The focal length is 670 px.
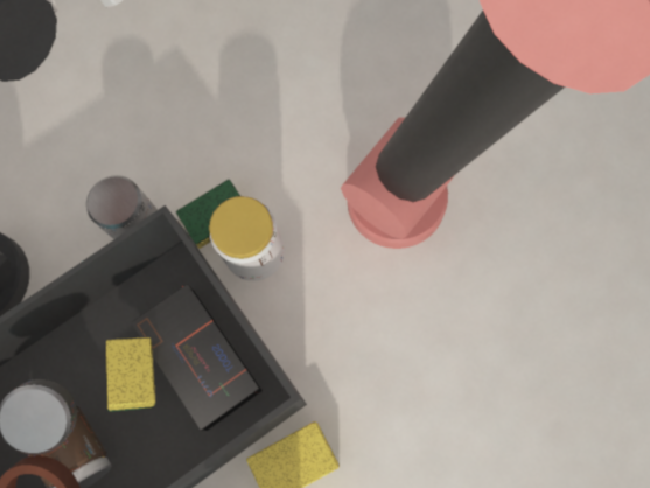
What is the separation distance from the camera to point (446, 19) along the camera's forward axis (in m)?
1.05

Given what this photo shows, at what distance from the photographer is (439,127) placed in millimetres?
606

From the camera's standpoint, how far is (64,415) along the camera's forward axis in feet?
2.57

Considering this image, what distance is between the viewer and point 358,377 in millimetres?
907

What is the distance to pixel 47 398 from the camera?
78.1 cm

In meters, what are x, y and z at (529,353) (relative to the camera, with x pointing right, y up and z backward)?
(0.275, -0.147, -0.907)

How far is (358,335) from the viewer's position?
92.3cm

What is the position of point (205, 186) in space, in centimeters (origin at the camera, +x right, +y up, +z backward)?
(-17.5, 8.5, -99.5)

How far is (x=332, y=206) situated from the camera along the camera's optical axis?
3.208ft

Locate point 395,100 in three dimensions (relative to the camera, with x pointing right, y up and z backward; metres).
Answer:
(0.105, 0.213, -1.020)

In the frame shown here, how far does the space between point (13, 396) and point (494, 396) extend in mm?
600

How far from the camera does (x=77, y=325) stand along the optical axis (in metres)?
0.94

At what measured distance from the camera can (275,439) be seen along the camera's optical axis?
88.8 cm
